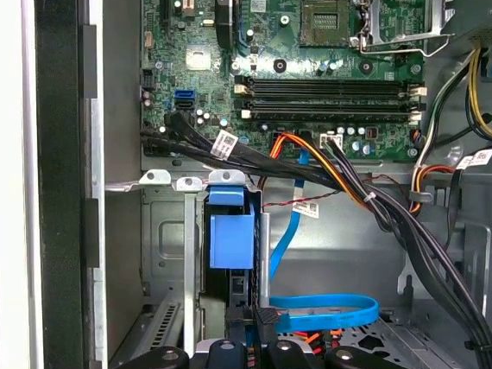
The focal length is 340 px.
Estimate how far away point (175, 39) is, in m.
0.299
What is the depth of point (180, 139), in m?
0.266
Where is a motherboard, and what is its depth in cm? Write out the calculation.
Location: (259, 58)
Edges: (141, 70), (422, 70)
Size in the image = 422 - 141 = 281 px
Real size ≈ 24.5 cm
Depth = focal length * real size / size in the image = 340 * 24.5 / 281 = 29.6 cm
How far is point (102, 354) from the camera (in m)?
0.161
